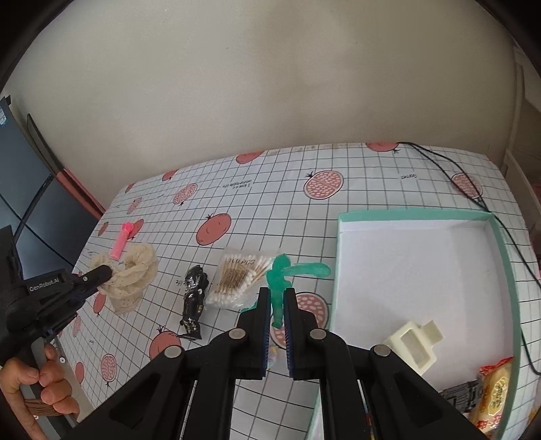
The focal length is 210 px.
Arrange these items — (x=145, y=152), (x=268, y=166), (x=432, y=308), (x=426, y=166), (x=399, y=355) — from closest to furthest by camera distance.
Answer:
(x=399, y=355) < (x=432, y=308) < (x=426, y=166) < (x=268, y=166) < (x=145, y=152)

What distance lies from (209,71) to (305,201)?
0.383m

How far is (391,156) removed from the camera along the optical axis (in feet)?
1.023

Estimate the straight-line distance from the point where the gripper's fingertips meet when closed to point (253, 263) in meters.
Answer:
0.122

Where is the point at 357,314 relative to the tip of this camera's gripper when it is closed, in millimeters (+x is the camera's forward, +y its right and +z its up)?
(68, 87, -43)

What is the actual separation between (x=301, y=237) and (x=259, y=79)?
0.353 meters

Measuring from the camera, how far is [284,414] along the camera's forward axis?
0.521 feet

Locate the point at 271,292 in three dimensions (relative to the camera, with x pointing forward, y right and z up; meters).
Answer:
(0.134, -0.002, -0.035)

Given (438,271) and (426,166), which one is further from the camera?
(426,166)

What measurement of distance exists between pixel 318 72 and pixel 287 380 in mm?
497

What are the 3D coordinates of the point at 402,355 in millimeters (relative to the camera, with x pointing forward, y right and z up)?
(132, 109, -99)

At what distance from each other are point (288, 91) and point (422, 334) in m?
0.469

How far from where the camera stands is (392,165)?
300mm

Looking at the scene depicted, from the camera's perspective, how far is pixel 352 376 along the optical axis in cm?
5.0

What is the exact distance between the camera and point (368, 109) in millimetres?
340

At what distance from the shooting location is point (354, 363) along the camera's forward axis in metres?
0.061

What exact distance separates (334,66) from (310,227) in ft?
1.058

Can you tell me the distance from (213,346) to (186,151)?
65.7 centimetres

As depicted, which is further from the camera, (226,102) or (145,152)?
(145,152)

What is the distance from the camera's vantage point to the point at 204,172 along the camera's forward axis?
1.611 feet

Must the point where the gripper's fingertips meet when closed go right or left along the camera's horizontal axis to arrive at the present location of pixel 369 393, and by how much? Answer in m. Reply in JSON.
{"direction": "right", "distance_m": 0.031}

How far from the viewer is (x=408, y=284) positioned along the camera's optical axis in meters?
0.193

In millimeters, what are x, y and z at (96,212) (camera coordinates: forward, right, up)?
(1224, -1448, 220)

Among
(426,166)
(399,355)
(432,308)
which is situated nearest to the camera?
(399,355)

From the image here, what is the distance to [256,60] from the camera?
0.311 m

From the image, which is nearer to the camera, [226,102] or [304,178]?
[304,178]

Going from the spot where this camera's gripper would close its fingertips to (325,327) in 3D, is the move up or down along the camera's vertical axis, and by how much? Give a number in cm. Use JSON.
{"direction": "down", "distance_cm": 5.8}
